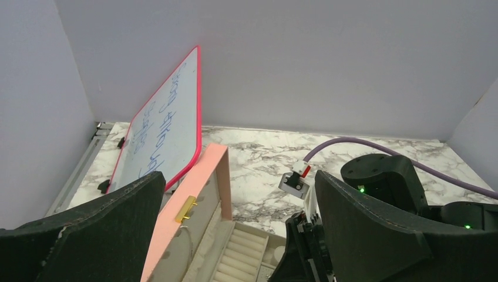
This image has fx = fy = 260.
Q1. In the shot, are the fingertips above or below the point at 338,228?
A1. The fingertips appear above the point at 338,228 in the shot.

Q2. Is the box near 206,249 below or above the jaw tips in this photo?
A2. In the photo, the box near 206,249 is below the jaw tips.

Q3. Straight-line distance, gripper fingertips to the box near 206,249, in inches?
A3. 10.5 inches in a straight line.

